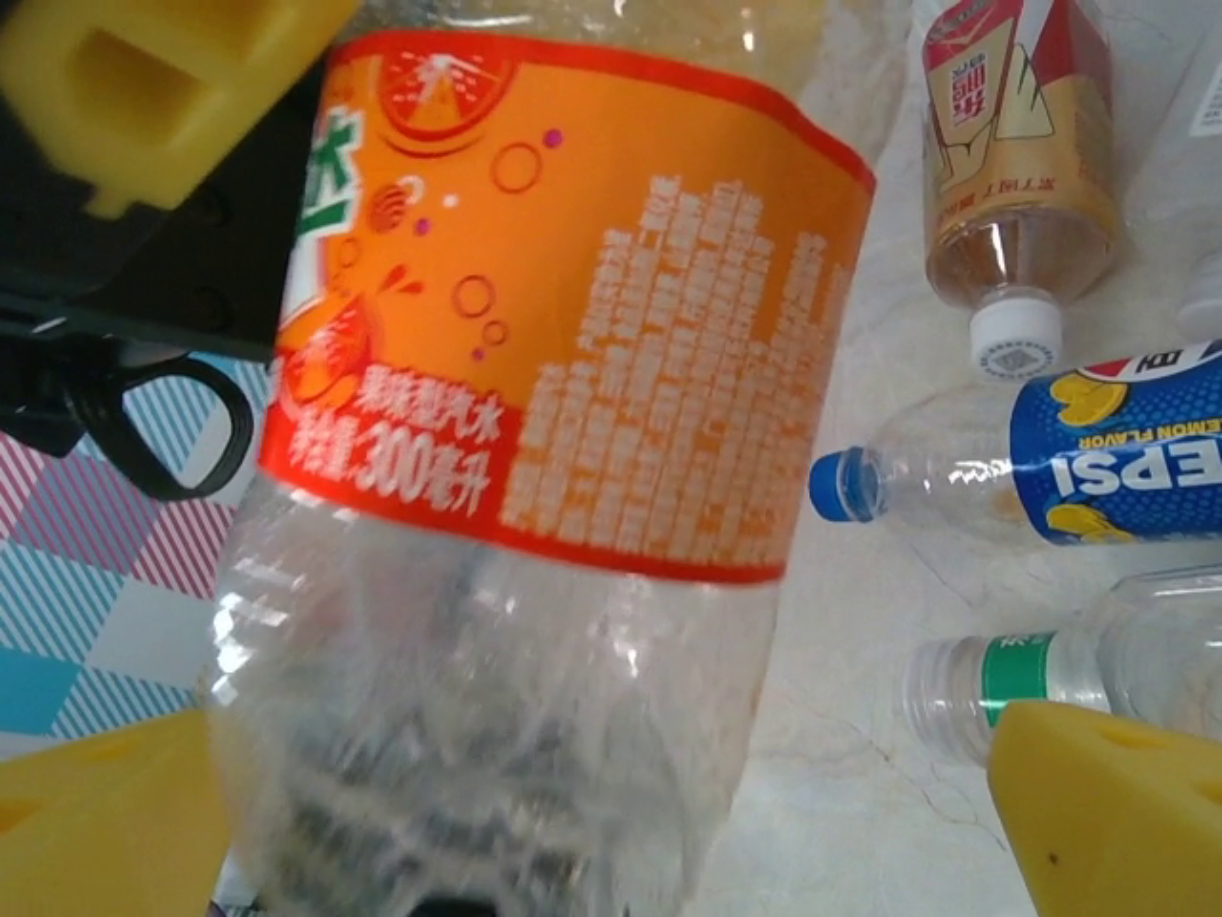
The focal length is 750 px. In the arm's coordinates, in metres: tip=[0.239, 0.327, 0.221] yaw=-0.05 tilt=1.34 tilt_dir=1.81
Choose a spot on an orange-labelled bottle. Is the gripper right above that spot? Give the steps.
Orange-labelled bottle: pixel (573, 325)
Spot straight below the gripper: below the picture
Gap right in the picture ≈ 0.039 m
Gap up in the picture ≈ 0.013 m
Picture right, in the arm's axes = (cos(yaw), sin(yaw)) = (cos(-0.05), sin(-0.05)) = (0.999, -0.050)
Picture up, in the arm's axes = (-sin(yaw), cos(yaw)) = (0.050, 0.999)
Move = gap right × picture right + gap up × picture up = 0.039 × (0.999, -0.050) + 0.013 × (0.050, 0.999) = (0.040, 0.011) m
Goal = tip + move = (0.239, 0.327) + (0.040, 0.011) = (0.279, 0.338) m
Length of the move = √(0.040² + 0.011²) = 0.041 m
Lined up (within 0.02 m)? 0.041 ≥ 0.02, so no
